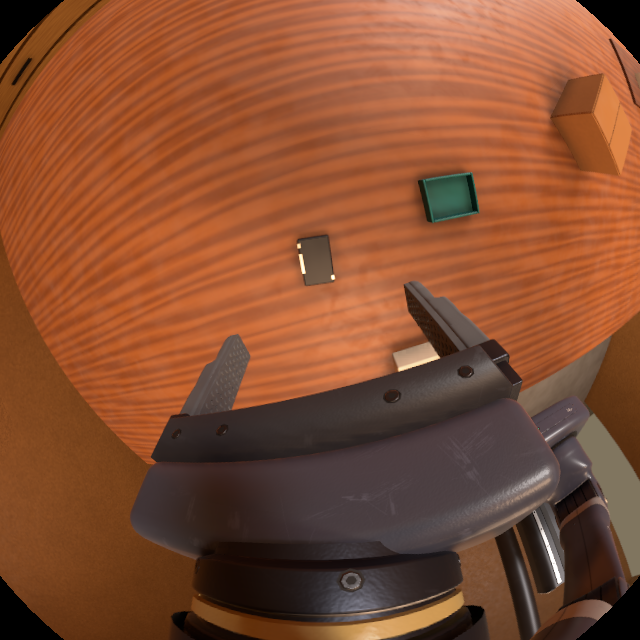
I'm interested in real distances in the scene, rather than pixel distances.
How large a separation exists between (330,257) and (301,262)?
0.032 metres

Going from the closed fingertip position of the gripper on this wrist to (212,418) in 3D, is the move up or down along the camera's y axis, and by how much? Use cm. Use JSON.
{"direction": "down", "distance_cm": 3.1}

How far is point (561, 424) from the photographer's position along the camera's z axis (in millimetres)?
302

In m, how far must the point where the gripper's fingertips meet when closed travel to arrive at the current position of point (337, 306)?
0.150

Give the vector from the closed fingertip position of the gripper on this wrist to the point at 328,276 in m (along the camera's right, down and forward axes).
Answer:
(0.008, -0.051, 0.118)

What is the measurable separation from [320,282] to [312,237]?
0.171 ft

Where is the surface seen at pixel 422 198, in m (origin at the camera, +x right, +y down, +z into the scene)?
(0.115, -0.136, 0.237)

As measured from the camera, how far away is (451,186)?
0.227 metres

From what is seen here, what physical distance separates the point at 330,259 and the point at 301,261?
3.2 centimetres

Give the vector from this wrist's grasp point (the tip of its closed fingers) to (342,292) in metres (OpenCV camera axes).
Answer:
(0.026, -0.035, 0.138)

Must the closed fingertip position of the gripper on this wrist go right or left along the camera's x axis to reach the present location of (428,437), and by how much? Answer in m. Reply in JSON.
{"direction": "right", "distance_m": 0.022}

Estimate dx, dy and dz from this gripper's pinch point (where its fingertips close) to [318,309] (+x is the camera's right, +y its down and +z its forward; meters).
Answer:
(-0.003, -0.015, 0.149)

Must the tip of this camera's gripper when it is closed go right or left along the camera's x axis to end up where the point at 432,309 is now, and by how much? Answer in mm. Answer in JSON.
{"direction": "right", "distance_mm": 52}

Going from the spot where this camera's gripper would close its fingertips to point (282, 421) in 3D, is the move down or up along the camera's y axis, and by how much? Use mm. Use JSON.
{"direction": "down", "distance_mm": 26}

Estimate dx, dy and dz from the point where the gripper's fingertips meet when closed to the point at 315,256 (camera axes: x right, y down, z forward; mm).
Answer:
(-6, -71, 107)

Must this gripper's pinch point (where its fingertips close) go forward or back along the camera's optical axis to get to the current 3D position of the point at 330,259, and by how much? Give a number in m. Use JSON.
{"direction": "forward", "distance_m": 0.109}

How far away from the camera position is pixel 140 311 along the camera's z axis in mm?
302

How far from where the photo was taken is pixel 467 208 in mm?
238

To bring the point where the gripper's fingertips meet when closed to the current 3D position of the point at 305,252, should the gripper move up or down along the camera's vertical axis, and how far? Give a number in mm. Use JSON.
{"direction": "up", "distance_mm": 75}

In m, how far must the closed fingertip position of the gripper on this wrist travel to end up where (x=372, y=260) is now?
0.151
